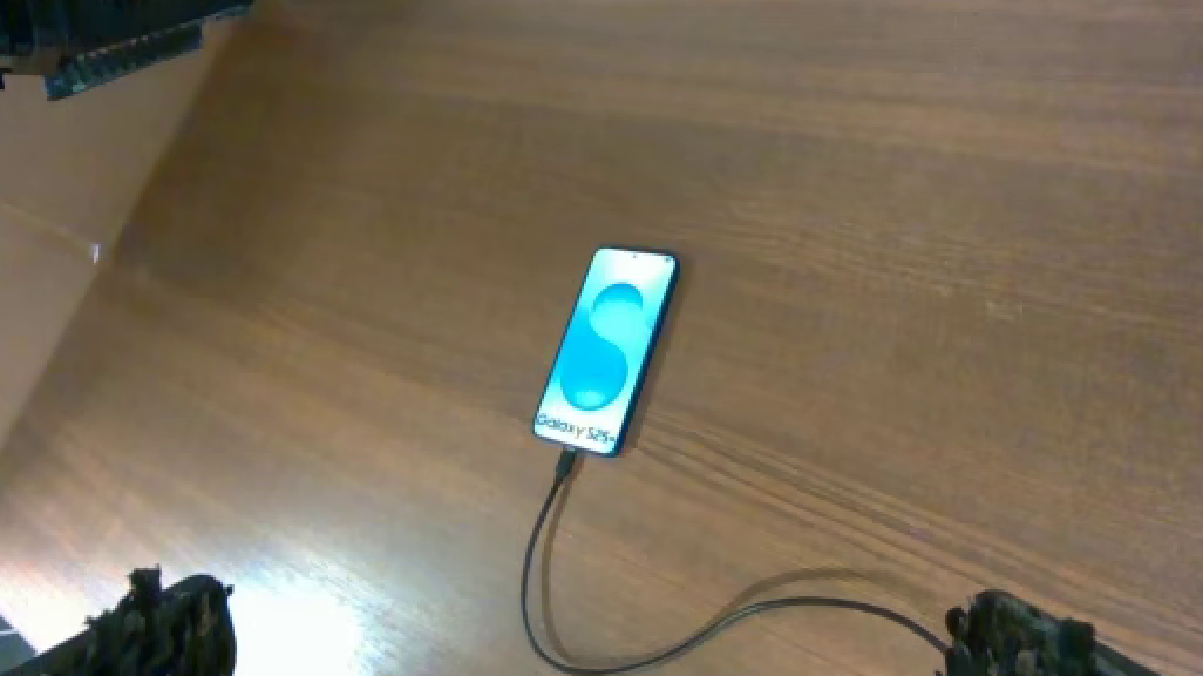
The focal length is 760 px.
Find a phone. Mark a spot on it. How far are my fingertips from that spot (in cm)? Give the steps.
Where the fingertips would meet: pixel (601, 622), depth ≈ 9.5 cm
Phone: pixel (587, 407), depth ≈ 56.1 cm
Ahead = object depth − fingertip depth = 56.1 − 9.5 = 46.6 cm
Right of the fingertips ≈ -1.1 cm
Down from the fingertips ≈ 1.3 cm
Straight-line distance = √(ahead² + right² + down²) = √(46.6² + (-1.1)² + 1.3²) = 46.6 cm
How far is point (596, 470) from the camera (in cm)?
54.9
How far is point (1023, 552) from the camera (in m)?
0.421
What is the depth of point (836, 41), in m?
0.595
